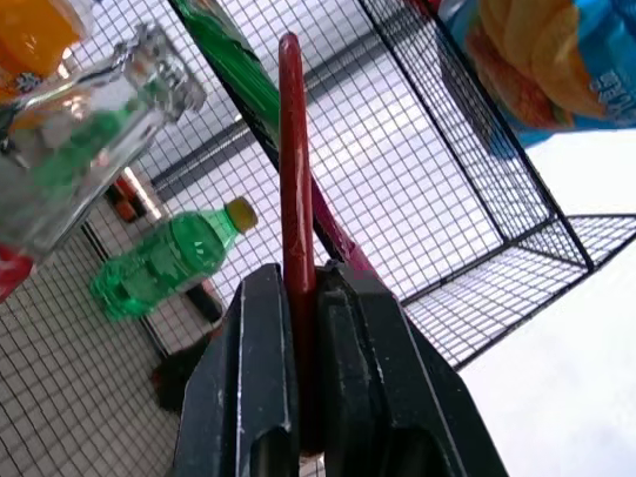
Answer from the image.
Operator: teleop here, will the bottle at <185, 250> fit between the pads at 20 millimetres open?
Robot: no
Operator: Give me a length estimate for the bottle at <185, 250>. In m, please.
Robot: ~0.159 metres
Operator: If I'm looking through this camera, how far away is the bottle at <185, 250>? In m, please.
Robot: ~0.392 metres
